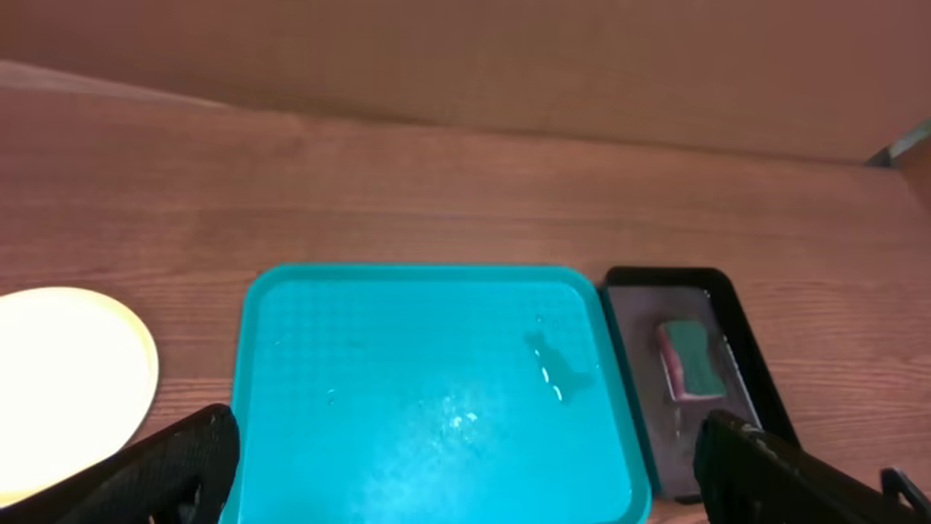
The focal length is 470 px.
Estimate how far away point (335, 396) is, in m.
0.47
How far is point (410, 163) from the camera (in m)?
0.65
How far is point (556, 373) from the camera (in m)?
0.54
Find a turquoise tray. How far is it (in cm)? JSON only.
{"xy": [431, 409], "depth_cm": 48.9}
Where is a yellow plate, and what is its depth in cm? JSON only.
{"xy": [79, 358], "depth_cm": 43.7}
